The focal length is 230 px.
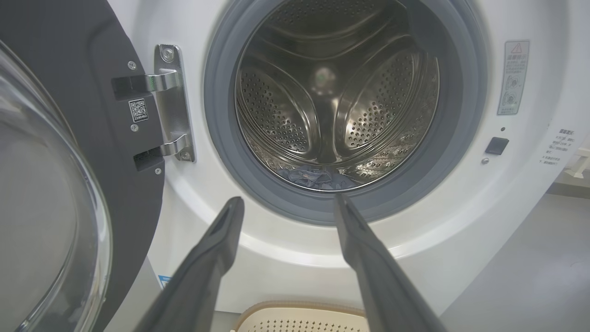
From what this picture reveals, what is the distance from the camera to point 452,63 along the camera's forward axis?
0.842 ft

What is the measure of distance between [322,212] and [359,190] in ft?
0.31

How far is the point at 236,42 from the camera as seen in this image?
0.25m

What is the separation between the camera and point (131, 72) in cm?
22.0

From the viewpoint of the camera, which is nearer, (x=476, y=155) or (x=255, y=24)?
(x=255, y=24)

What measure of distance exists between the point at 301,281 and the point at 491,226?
0.31m

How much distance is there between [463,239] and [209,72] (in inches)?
16.71

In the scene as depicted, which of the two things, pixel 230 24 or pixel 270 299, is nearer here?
pixel 230 24

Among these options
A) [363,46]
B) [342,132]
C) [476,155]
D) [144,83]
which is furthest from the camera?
[342,132]

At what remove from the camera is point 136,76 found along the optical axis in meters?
0.23

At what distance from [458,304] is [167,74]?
0.61 metres

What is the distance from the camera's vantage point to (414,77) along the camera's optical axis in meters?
0.59

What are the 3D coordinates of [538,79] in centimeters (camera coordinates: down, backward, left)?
(-9.0, -24.2, -27.8)

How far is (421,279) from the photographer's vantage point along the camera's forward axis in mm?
383

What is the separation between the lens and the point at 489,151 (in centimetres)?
28.9

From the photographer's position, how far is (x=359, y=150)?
693 mm

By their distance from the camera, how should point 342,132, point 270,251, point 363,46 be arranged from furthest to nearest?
point 342,132 → point 363,46 → point 270,251

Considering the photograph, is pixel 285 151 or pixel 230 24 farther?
pixel 285 151

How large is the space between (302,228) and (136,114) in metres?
0.27

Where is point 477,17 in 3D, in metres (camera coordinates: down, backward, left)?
(-0.144, -0.221, -0.187)

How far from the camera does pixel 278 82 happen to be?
2.018ft

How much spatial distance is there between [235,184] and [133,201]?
5.09 inches

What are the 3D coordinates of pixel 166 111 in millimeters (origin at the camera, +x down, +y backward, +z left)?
(-60, -284, 159)
